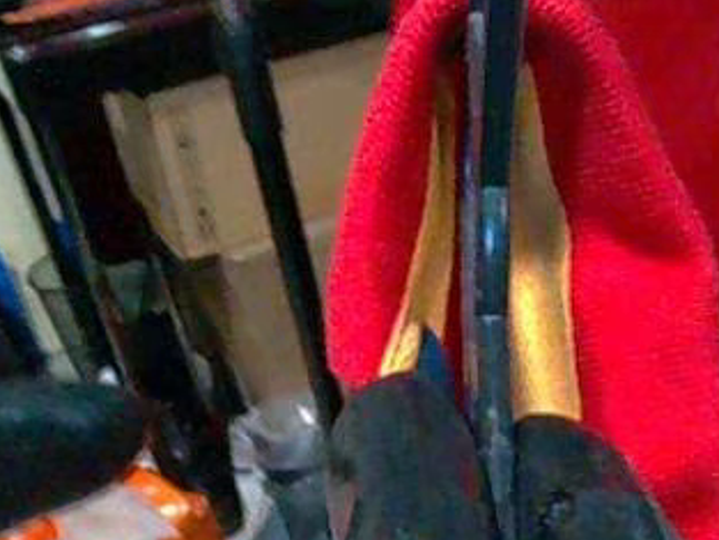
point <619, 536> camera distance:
67 mm
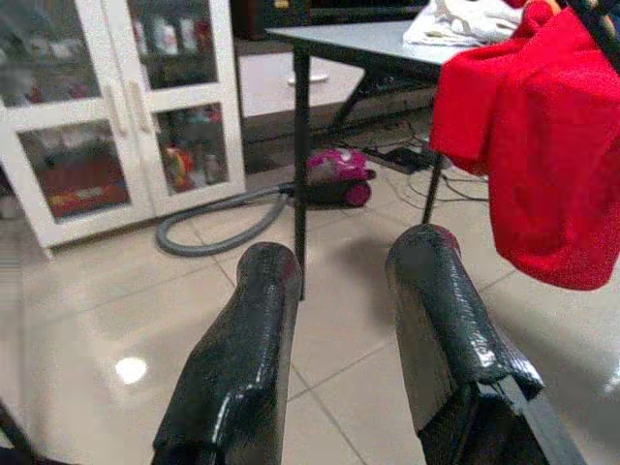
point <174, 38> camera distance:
1148 mm
